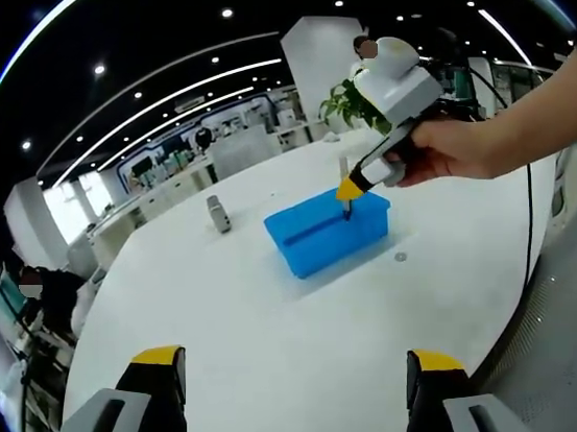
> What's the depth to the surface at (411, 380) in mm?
67 mm
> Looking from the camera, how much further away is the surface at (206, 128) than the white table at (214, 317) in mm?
3910 mm
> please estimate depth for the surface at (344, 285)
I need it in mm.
259 mm
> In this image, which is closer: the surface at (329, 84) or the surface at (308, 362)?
the surface at (308, 362)
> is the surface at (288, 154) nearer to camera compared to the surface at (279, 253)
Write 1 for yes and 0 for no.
0
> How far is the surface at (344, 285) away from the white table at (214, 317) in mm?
188 mm
